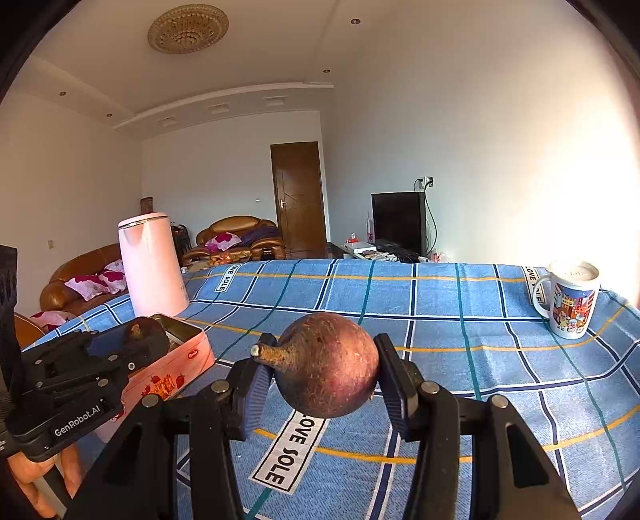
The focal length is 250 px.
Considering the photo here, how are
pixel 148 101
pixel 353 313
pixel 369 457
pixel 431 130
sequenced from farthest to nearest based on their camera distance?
pixel 148 101, pixel 431 130, pixel 353 313, pixel 369 457

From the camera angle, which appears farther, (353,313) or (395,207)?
(395,207)

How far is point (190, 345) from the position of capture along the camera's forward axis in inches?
10.10

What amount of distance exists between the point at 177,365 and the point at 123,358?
0.475 feet

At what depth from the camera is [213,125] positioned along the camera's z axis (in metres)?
3.58

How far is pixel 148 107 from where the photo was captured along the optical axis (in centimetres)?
242.6

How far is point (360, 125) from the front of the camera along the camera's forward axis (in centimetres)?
248.9

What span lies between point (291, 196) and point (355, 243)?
7.644 feet

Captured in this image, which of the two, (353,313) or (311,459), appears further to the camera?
(353,313)

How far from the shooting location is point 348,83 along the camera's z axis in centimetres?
246.5

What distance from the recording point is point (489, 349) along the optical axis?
24.6 cm

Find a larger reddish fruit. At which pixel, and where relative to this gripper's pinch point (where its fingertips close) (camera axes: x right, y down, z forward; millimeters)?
(332,376), offset (2, 1, -43)

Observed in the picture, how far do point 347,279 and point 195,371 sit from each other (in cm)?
29.5

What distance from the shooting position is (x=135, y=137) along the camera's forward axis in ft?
9.97

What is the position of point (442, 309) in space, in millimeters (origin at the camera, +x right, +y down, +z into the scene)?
(186, 54, 349)

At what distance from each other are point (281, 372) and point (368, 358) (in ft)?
0.12

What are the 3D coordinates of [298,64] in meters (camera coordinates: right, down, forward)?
(-0.325, -2.807, 2.361)

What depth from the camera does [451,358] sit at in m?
0.25
